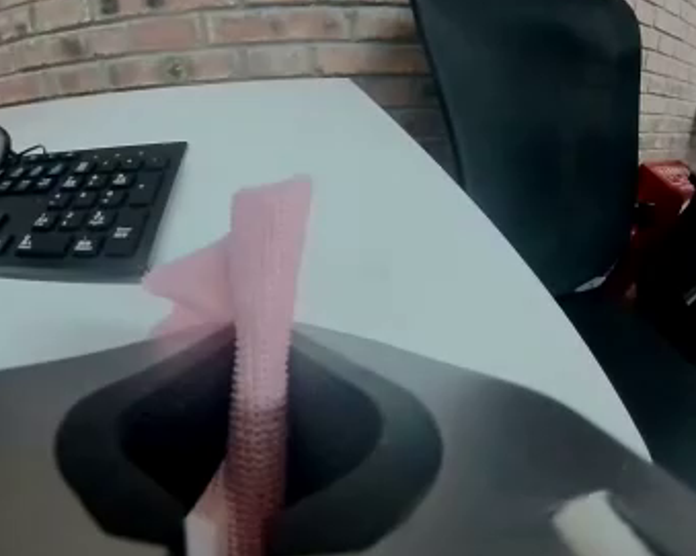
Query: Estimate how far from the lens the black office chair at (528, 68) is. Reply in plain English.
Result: The black office chair at (528, 68) has a depth from the camera of 33.7cm.
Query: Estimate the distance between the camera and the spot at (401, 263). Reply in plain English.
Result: The depth of the spot at (401, 263) is 18.0cm.
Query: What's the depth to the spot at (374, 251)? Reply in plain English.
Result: From the look of it, the spot at (374, 251) is 18.4cm from the camera.
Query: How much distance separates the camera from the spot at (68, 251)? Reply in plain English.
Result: From the viewpoint of this photo, the spot at (68, 251) is 11.7cm away.
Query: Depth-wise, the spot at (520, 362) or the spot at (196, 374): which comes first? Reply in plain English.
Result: Of the spot at (196, 374) and the spot at (520, 362), the one nearer the lens is the spot at (196, 374).
